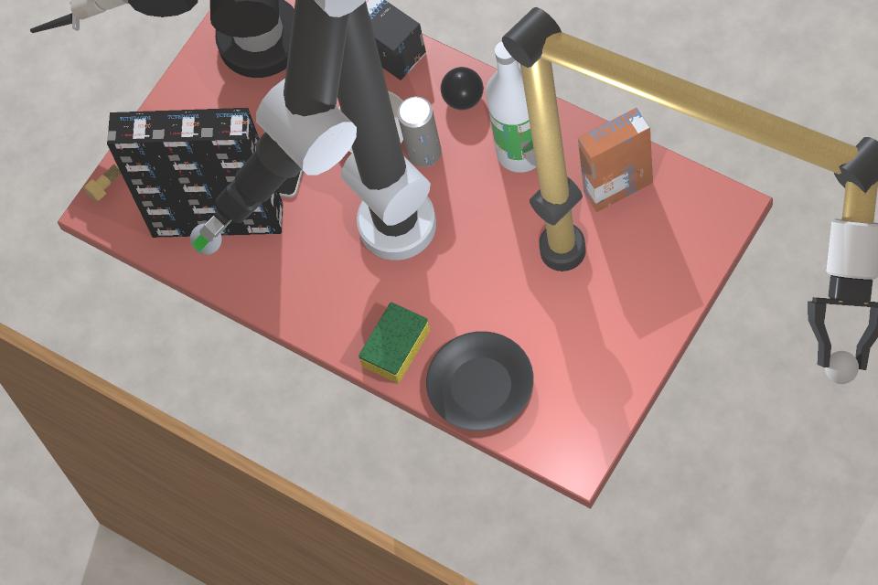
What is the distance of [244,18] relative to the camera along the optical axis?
140.96 inches

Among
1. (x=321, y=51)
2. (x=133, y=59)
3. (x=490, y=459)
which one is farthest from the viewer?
(x=133, y=59)

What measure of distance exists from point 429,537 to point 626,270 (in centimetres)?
94.6

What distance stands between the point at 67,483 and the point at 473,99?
4.138ft

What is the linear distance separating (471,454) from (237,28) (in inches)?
42.37

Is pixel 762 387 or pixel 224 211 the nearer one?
pixel 224 211

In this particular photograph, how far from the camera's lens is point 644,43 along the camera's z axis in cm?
466.2

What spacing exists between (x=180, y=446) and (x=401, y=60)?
27.72 inches

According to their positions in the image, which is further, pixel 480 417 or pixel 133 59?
pixel 133 59

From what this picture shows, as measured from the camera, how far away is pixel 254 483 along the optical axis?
3.358m

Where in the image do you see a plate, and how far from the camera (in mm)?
[479, 380], 3458 mm

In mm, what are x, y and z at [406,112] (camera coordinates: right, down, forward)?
(-48, -268, 3512)

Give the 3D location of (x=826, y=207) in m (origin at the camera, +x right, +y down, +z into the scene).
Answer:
(0.734, -0.160, 4.468)

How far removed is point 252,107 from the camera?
12.140ft

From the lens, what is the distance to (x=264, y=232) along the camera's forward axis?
3.597 meters

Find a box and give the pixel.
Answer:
(615, 159)

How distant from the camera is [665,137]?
4568 mm

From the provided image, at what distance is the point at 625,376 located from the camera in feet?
11.289

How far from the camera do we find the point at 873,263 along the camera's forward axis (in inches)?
117.42
